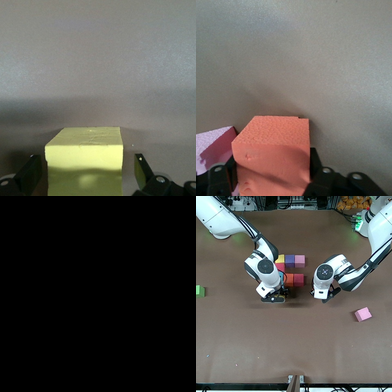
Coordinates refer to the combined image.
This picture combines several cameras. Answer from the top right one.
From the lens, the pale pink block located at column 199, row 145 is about 145 mm away.
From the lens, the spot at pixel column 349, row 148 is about 172 mm away.
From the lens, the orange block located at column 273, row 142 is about 119 mm away.
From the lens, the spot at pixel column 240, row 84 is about 168 mm away.
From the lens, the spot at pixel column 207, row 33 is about 159 mm away.
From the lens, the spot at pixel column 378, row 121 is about 163 mm away.
